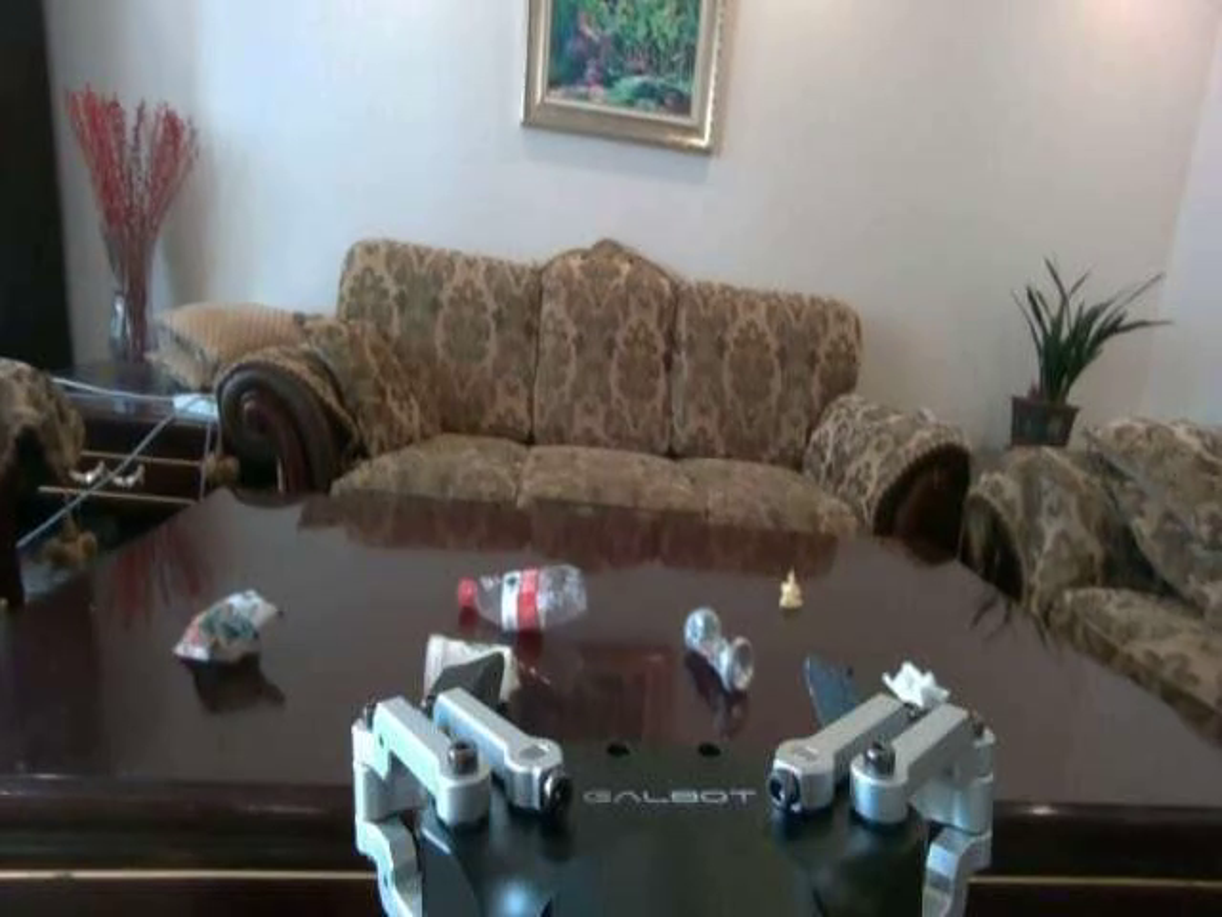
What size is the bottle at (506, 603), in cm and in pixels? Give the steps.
Actual size ≈ 20.5 cm
Edges: (461, 611), (585, 591)
Size in the image = √((585 − 461)² + (611 − 591)²) = 126 px
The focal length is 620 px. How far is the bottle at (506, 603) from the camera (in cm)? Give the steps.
Distance = focal length × actual size ÷ size in the image = 620 × 20.5 ÷ 126 = 100.9 cm
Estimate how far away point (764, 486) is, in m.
2.091
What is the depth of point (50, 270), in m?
2.397
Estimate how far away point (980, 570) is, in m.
1.905
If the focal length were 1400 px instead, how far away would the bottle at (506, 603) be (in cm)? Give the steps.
Distance = focal length × actual size ÷ size in the image = 1400 × 20.5 ÷ 126 = 227.8 cm
